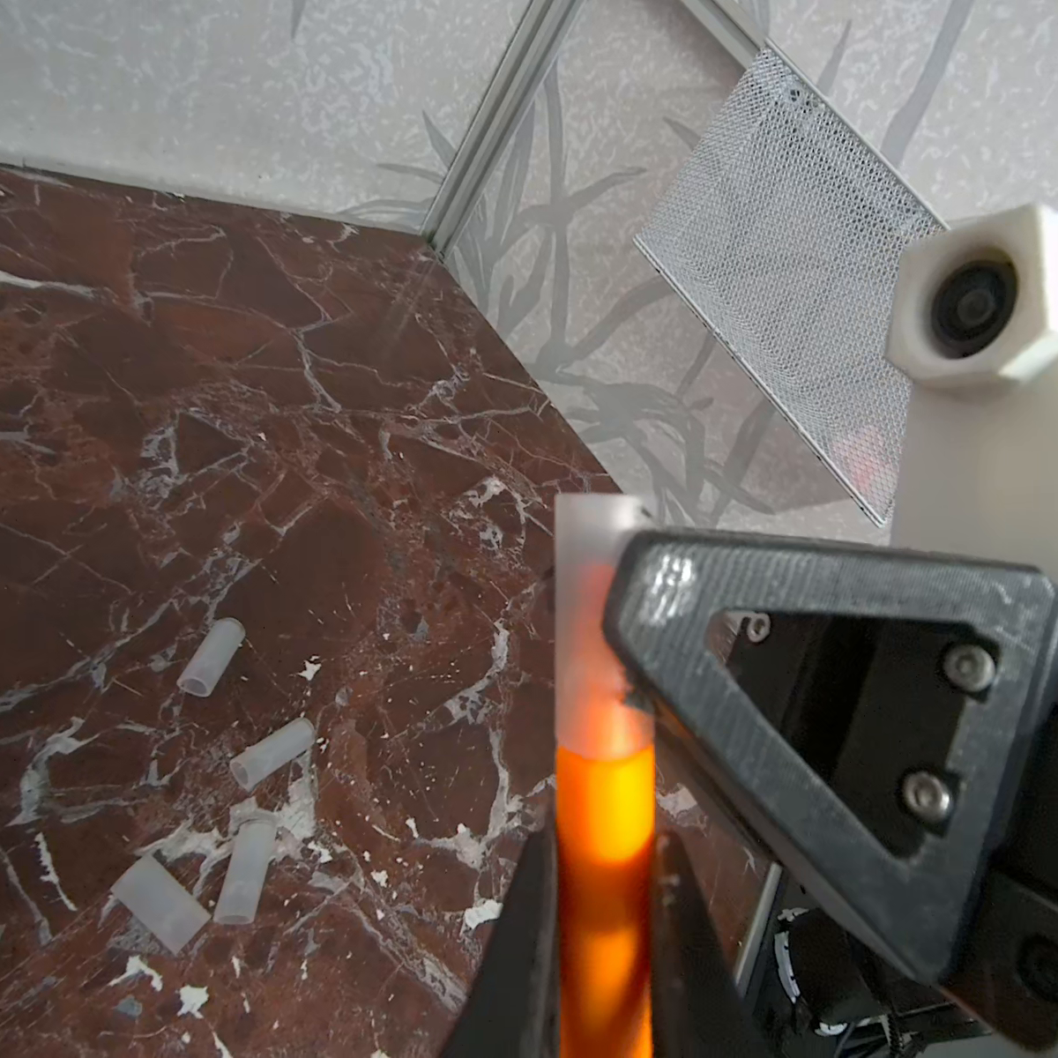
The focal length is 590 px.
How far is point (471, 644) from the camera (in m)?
0.418
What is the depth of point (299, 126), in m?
0.567
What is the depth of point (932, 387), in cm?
14.0
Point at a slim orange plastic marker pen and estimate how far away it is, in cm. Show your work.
Pixel: (607, 762)
Endpoints: (557, 776), (655, 775)
Span in the image = sqrt((655 - 557)**2 + (776 - 775)**2) = 98 px
Real span ~ 1.4 cm
Depth = focal length * real span / span in the image = 590 * 1.4 / 98 = 8.4 cm
